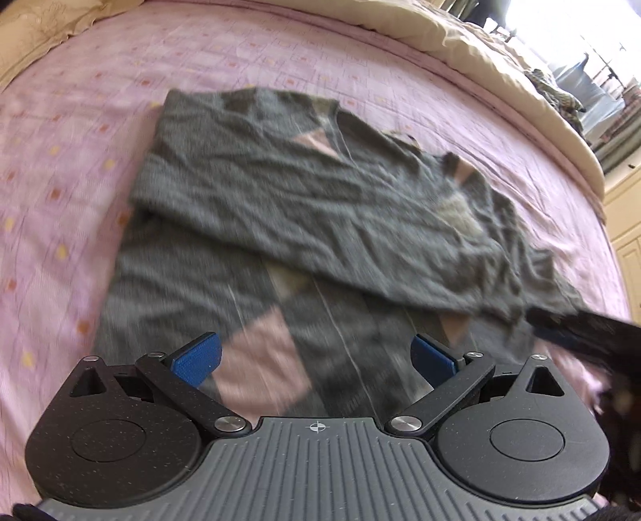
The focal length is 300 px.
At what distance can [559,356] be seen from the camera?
0.279 m

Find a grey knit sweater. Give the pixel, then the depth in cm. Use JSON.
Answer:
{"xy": [280, 192], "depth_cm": 23.6}

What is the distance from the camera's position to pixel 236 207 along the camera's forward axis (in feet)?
0.709

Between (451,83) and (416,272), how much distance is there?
53.3 cm

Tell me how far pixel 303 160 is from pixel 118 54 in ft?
1.071

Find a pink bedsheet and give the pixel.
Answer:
(60, 200)

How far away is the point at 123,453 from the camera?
4.4cm

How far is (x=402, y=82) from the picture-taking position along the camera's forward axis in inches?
16.62

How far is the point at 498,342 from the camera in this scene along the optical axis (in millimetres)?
247

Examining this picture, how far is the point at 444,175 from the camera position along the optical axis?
329 millimetres

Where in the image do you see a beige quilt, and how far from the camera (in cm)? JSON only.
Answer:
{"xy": [480, 52], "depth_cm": 46.9}

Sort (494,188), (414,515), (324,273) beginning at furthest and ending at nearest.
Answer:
1. (494,188)
2. (324,273)
3. (414,515)

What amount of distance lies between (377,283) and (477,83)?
61.1 centimetres

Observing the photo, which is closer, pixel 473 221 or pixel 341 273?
pixel 341 273

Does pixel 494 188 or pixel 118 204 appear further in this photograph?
pixel 494 188

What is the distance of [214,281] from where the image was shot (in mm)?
191

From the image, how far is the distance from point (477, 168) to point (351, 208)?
25.5 centimetres

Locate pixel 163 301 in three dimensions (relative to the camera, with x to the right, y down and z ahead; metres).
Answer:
(-0.097, 0.020, 0.173)

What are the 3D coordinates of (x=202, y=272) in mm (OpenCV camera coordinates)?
(-76, 2, 191)

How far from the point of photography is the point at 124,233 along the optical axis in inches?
7.12
